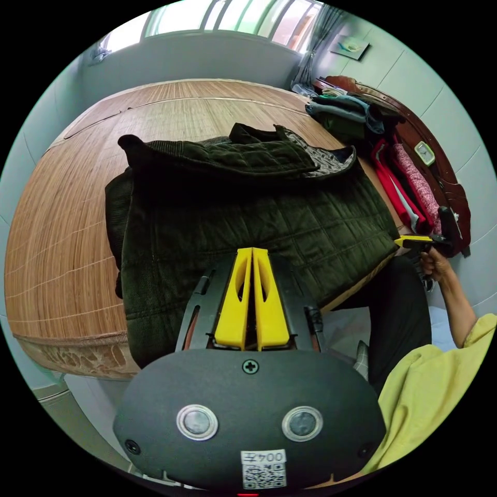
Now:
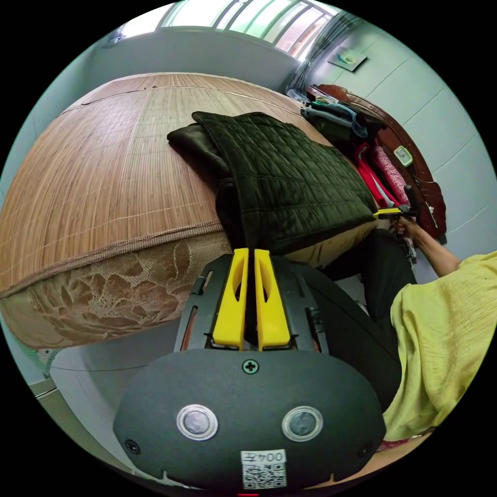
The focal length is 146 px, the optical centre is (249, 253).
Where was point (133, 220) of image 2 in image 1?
[81, 318]
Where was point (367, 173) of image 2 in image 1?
[387, 178]
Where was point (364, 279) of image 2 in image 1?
[372, 317]
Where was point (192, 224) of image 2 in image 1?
[119, 330]
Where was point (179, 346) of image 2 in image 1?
on the gripper
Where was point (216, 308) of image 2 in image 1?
on the gripper
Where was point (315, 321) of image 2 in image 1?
on the gripper
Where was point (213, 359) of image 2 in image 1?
on the gripper
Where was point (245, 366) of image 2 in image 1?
on the gripper
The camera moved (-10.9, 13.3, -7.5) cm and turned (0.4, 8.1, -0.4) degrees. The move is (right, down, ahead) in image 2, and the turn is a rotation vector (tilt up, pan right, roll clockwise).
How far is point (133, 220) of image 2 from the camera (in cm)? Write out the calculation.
Match in image 1: (81, 318)
Lens distortion: too large to triangulate
Depth ≈ 14.5 cm
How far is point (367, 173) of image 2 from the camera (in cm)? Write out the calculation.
Match in image 1: (387, 178)
Lens distortion: too large to triangulate
Depth ≈ 71.6 cm
